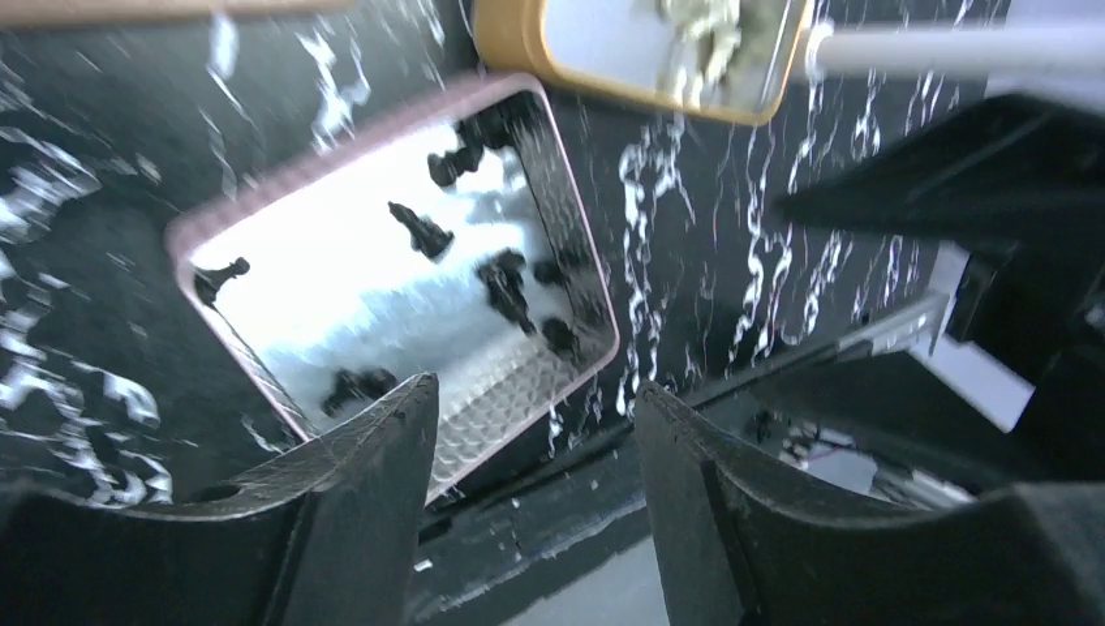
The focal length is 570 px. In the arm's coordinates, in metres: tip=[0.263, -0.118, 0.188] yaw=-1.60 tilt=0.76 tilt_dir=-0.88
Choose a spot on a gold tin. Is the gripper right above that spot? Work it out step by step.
Gold tin: at (521, 52)
Going straight down, the gripper lands at: (339, 245)
Offset right in the image ≈ 0.081 m
Offset up in the image ≈ 0.085 m
Image right, in the arm's axes = (cos(yaw), sin(yaw)) = (cos(-1.60), sin(-1.60)) = (-0.029, -1.000)
Image up, in the arm's axes = (-sin(yaw), cos(yaw)) = (1.000, -0.029)
Move = offset right × image right + offset up × image up = 0.081 × (-0.029, -1.000) + 0.085 × (1.000, -0.029) = (0.083, -0.083) m
Target = tip + move = (0.263, -0.118) + (0.083, -0.083) = (0.346, -0.201) m
Length of the move = √(0.083² + (-0.083)²) = 0.117 m
Lined up (within 0.02 m)? 0.117 ≥ 0.02, so no
